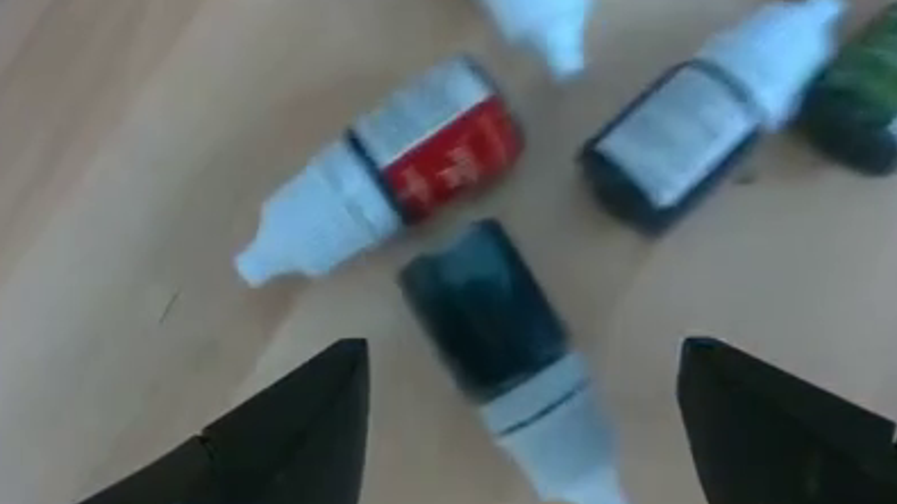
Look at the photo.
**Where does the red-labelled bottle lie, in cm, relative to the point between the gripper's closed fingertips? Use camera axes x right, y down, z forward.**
(-1.7, -3.5, 0.1)

